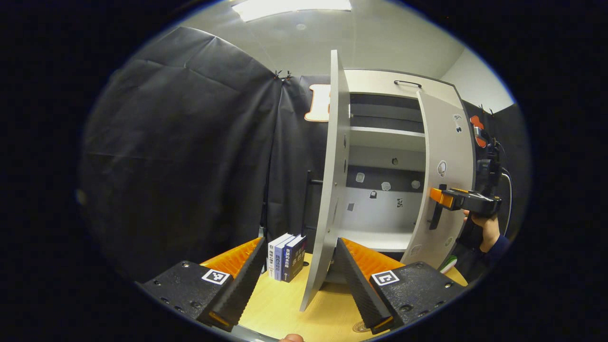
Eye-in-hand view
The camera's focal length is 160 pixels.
distance the grey cabinet @ (385, 78) to the spot at pixel (387, 99) (centimeters) = 10
measured depth of the grey cabinet @ (385, 78) (centimeters) = 38
straight-line distance the spot at pixel (232, 128) to the spot at pixel (369, 69) (centimeters) = 61
est. distance the spot at pixel (225, 181) to the spot at pixel (318, 281) (centimeters) = 52
the spot at pixel (261, 173) z-depth (centimeters) = 73
